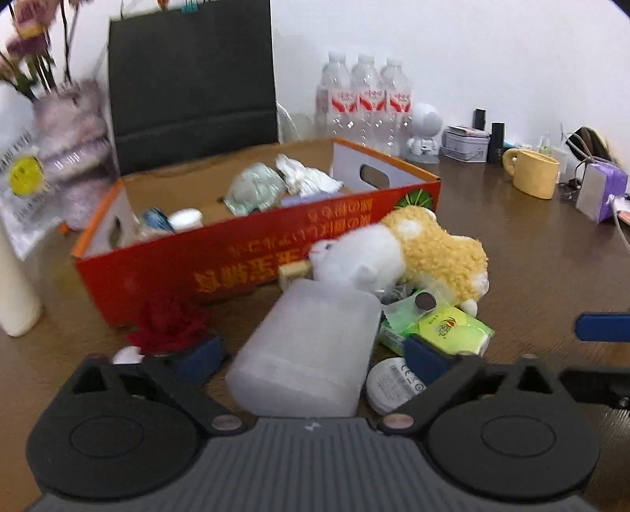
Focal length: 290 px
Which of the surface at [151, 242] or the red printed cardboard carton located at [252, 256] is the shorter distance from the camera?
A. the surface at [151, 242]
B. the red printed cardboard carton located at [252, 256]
A
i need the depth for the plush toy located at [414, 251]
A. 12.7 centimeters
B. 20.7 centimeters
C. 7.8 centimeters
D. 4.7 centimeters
B
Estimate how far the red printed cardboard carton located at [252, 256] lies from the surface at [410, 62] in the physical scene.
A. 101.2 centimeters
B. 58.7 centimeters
B
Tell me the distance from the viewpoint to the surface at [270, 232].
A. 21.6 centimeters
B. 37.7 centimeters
A
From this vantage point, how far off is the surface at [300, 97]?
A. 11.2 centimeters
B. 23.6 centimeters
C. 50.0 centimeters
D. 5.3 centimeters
C
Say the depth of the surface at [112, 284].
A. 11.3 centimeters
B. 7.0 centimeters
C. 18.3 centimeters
C
